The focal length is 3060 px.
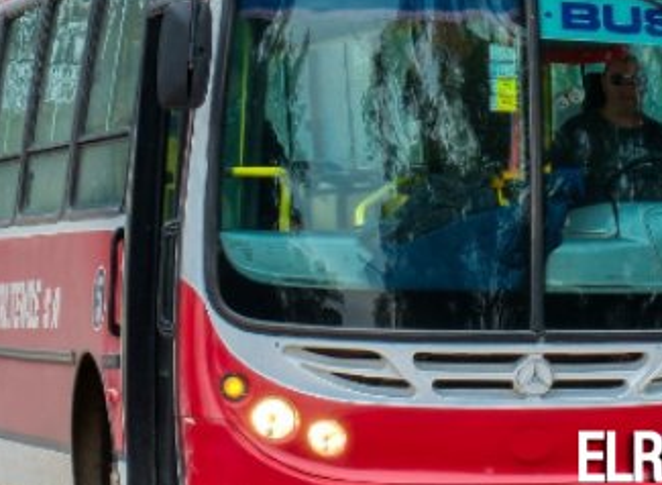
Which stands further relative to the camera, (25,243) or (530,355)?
(25,243)

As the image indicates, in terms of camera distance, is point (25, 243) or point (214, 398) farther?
point (25, 243)

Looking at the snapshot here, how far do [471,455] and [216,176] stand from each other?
1.57m

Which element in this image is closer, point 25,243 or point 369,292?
point 369,292

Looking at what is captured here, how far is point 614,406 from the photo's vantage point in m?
12.4

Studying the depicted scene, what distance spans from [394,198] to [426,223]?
0.55 feet

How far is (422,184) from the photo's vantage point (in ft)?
40.9

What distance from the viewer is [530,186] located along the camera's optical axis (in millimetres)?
12464

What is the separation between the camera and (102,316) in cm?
1427

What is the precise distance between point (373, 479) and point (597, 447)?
3.07 feet

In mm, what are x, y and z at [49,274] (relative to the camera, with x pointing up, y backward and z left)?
(-158, -15398, 1409)

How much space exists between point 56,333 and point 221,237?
9.25 ft

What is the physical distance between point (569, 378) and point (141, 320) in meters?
2.17

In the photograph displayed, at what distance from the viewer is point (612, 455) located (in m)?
12.5

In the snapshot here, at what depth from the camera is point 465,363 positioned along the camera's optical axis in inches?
488

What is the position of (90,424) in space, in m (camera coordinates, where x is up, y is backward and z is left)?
(-0.89, -14.92, 1.17)

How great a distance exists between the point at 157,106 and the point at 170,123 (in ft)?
0.62

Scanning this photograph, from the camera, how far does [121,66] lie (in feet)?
47.2

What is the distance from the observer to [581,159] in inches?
494

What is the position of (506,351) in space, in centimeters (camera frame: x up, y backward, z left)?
(-44, -1239, -71)

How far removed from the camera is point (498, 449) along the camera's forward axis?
1239 centimetres
